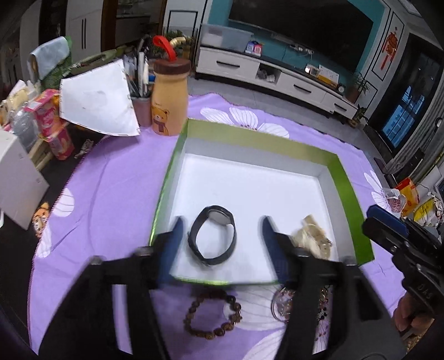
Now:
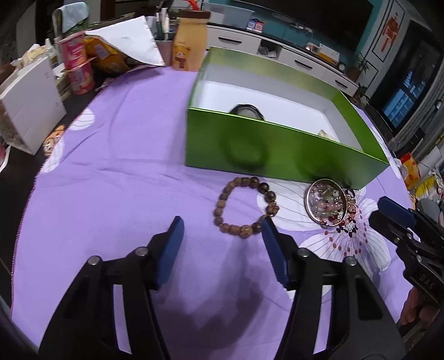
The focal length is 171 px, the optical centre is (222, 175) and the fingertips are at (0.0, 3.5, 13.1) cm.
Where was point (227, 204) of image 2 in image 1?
[195, 315]
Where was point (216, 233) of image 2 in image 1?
[186, 334]
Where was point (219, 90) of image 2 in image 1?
[199, 168]
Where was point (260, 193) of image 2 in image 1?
[227, 303]
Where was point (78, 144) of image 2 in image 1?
[63, 237]
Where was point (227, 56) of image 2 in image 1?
[207, 128]
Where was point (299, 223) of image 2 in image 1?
[262, 324]
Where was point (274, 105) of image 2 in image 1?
[258, 184]
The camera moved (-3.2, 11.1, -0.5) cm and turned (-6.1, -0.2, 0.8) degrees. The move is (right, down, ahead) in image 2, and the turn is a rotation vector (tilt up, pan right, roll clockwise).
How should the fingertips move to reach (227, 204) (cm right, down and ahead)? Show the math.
Same point in image 1: (195, 315)
Lens distortion: too large to triangulate
Depth ≈ 16.1 cm
Right of the camera = (x − centre x) × depth ÷ focal length = (227 − 222) × 16.1 ÷ 171 = 0.5 cm
Down from the camera = (y − centre y) × depth ÷ focal length = (204 − 175) × 16.1 ÷ 171 = 2.7 cm
Offset = (right, down, depth) − fingertips = (0.5, 2.7, 16.1) − (0.0, 3.5, 13.1) = (0.5, -0.8, 3.0) cm
Is that point where the fingertips would close? no
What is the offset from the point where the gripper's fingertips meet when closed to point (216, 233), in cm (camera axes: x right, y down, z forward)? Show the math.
Same point in image 1: (186, 334)
Lens distortion: too large to triangulate
Depth ≈ 14.4 cm
Right of the camera ≈ -0.5 cm
Down from the camera ≈ 5.1 cm
Offset = (right, down, depth) − fingertips = (-0.5, 5.1, 14.4) − (0.0, 3.5, 13.1) = (-0.5, 1.6, 1.3) cm
Is that point where the fingertips would close? no
